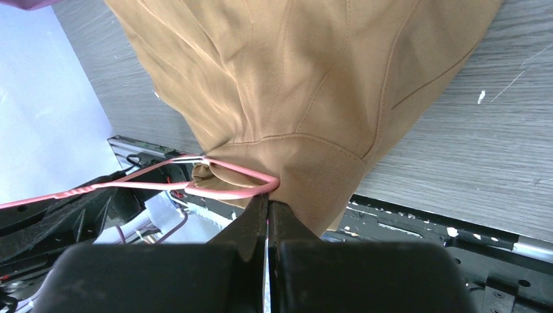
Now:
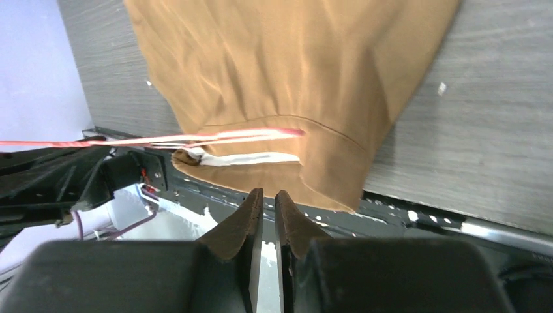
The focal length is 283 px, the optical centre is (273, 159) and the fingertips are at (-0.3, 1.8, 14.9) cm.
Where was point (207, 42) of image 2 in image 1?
[207, 56]
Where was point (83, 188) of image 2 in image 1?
[100, 223]
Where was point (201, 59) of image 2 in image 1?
[205, 72]
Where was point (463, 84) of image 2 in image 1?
[510, 91]
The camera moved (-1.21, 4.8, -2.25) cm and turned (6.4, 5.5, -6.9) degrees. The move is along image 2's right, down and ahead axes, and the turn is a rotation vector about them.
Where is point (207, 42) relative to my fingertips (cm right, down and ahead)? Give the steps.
In image 1: (207, 56)
Lens distortion: small
With the camera's turn undone = (207, 56) rotated by (-6.4, -5.5, 6.9) degrees = (192, 80)
Parallax in y = 80 - 42 = 38 px
Pixels from centre = 80 - 159 = -79 px
Depth = (focal length · move down - pixels from centre · move ahead) / parallax = (283 · 4.8 - (-79) · (-2.25)) / 38 = (1358.4 - 177.75) / 38 = 1180.65 / 38 = 31.1 cm
Right of the camera ≈ -7.3 cm
Down from the camera ≈ -13.1 cm
From the fingertips = (right, down, depth) - fingertips = (-7.3, -13.1, 31.1) - (-0.3, 1.8, 14.9) = (-7.0, -14.9, 16.2) cm
Between the fingers? no
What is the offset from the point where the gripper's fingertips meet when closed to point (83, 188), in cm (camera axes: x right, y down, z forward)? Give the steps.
In image 1: (100, 223)
Lens distortion: small
With the camera's turn undone = (100, 223) rotated by (-6.4, -5.5, 6.9) degrees = (45, 237)
Parallax in y = 237 - 188 = 49 px
Pixels from centre = 237 - 159 = 78 px
Depth = (focal length · move down - pixels from centre · move ahead) / parallax = (283 · 4.8 - 78 · (-2.25)) / 49 = (1358.4 - (-175.5)) / 49 = 1533.9 / 49 = 31.3 cm
Right of the camera ≈ -21.3 cm
Down from the camera ≈ 3.2 cm
From the fingertips = (right, down, depth) - fingertips = (-21.3, 3.2, 31.3) - (-0.3, 1.8, 14.9) = (-21.0, 1.4, 16.4) cm
Between the fingers? no
